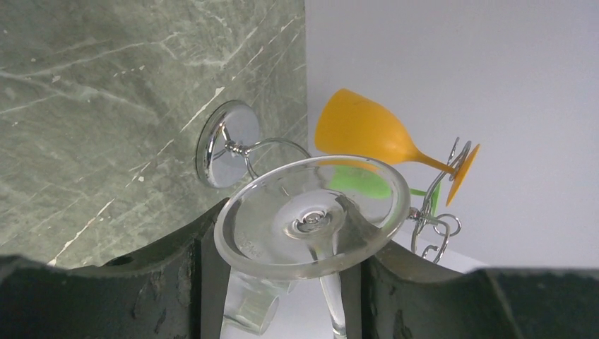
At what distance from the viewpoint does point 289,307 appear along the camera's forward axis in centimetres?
87.1

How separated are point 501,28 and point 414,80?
16.3cm

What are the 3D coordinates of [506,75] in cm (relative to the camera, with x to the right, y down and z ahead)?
(35.3, -16.2, 51.1)

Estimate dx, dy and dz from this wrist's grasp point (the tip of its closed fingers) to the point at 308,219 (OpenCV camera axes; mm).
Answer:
(10, 3, -23)

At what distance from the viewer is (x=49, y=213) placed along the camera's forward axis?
27.4 centimetres

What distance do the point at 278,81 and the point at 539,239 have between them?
2.424 feet

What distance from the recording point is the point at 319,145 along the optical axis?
368 millimetres

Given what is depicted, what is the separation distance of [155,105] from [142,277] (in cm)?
32.4

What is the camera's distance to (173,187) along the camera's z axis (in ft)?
1.374

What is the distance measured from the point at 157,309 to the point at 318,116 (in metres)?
0.758

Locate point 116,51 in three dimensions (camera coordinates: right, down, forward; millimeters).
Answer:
(-169, -112, 280)

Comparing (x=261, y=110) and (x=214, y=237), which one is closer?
(x=214, y=237)

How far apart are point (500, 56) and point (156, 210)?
0.581 meters

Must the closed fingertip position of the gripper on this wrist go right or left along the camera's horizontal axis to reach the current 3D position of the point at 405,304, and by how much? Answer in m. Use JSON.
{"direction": "right", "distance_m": 0.026}

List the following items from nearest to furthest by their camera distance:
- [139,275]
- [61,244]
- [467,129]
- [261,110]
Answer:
[139,275], [61,244], [261,110], [467,129]

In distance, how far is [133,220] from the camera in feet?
1.216

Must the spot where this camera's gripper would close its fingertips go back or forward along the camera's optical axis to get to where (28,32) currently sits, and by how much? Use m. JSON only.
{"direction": "forward", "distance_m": 0.068}

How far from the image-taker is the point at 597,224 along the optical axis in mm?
641

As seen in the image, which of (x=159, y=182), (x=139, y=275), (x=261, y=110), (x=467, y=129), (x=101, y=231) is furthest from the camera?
(x=467, y=129)

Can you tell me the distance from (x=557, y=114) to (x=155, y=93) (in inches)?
24.82

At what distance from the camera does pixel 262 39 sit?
1.626 feet

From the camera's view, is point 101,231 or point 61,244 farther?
point 101,231

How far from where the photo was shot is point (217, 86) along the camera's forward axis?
43.3 cm

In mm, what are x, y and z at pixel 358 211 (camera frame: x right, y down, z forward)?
(24, 16, 120)

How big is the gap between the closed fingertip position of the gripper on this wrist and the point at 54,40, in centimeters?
23.3

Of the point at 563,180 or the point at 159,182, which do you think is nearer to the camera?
the point at 159,182

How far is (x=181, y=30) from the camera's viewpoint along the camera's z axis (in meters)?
0.339
